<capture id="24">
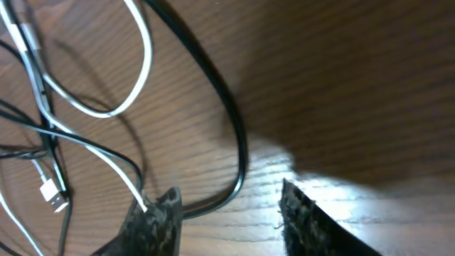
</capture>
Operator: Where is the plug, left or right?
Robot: left
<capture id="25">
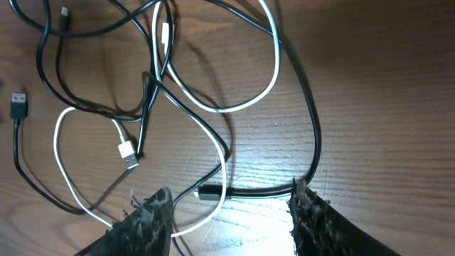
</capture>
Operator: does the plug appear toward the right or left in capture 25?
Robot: left
